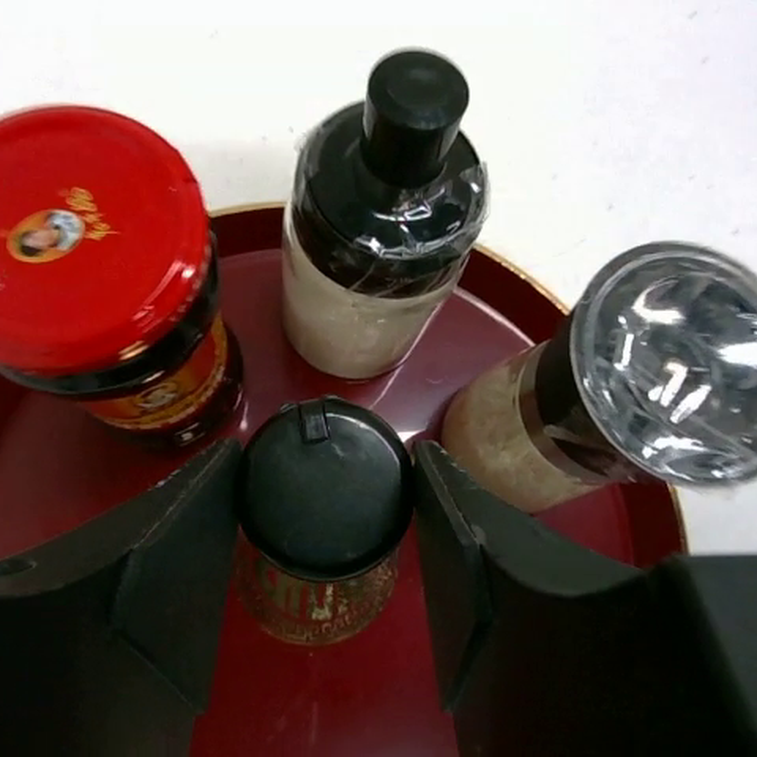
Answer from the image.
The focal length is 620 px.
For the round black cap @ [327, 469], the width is 38 mm.
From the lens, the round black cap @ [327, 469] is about 136 mm away.
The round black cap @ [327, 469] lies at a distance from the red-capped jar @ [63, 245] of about 77 mm.
